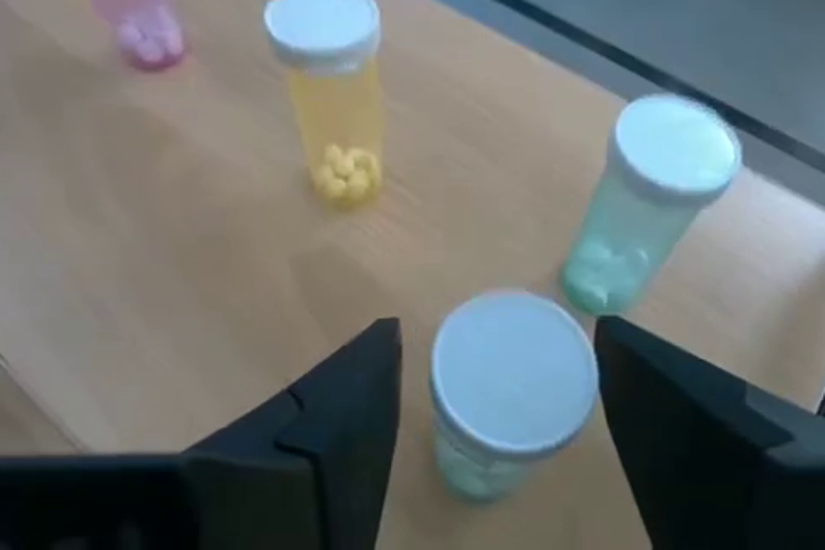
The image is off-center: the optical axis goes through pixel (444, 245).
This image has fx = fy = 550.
Can you work out the 3D position of the yellow bottle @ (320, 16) relative to the camera? Please use x right, y up, z forward and give the numbers in cm.
[-3.1, 5.2, 12.6]
